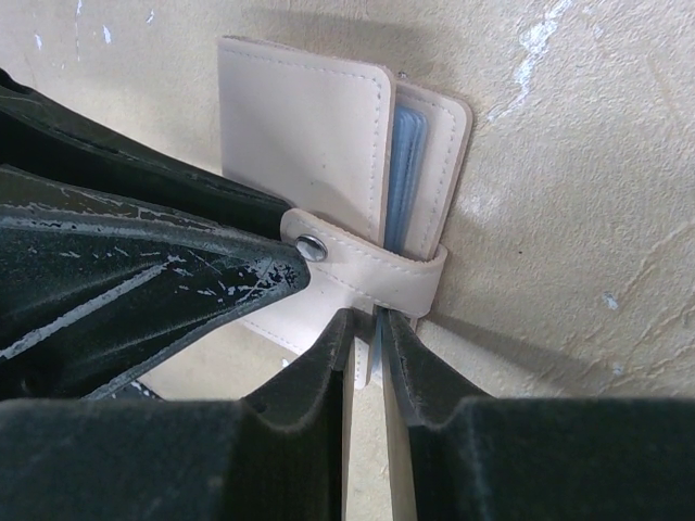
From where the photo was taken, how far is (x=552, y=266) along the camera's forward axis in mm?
120

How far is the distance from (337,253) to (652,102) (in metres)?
0.085

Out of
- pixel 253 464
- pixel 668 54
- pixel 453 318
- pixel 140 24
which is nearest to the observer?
pixel 253 464

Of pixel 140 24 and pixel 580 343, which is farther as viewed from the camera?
pixel 140 24

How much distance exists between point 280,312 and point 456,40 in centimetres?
10.5

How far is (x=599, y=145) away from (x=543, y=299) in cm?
4.3

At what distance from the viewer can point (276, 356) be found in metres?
0.222

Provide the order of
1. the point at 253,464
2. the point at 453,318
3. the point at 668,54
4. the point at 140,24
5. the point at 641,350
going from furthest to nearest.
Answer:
the point at 140,24
the point at 453,318
the point at 641,350
the point at 668,54
the point at 253,464

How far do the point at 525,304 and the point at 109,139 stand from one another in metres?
0.119

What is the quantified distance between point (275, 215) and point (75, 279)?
54mm

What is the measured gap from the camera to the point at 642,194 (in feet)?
0.332

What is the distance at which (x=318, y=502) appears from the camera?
6.3 cm

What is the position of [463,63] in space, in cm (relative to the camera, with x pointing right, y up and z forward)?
(2.9, 4.9, 11.6)

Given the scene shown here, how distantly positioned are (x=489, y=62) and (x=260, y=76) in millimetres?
62

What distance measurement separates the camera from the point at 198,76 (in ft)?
0.597

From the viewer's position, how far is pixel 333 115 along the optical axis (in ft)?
0.407

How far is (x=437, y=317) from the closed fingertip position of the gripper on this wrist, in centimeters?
2.3

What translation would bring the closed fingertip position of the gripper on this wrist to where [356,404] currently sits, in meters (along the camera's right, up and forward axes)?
(-0.003, -0.042, 0.045)

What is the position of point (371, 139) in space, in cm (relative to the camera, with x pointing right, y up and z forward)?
(0.6, 3.1, 12.1)

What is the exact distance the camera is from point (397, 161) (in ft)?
0.419

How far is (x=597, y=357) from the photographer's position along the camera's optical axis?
0.397ft

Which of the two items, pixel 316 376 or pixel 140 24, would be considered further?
pixel 140 24

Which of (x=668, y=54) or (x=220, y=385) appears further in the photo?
(x=220, y=385)

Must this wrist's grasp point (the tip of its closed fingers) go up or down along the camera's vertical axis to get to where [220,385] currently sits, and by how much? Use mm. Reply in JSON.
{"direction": "down", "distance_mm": 54}

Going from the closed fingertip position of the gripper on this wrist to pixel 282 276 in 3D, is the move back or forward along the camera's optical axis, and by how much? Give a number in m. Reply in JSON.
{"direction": "back", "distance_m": 0.023}

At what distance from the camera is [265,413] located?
7.2 cm

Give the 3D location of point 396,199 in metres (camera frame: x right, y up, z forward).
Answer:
(0.014, 0.017, 0.133)
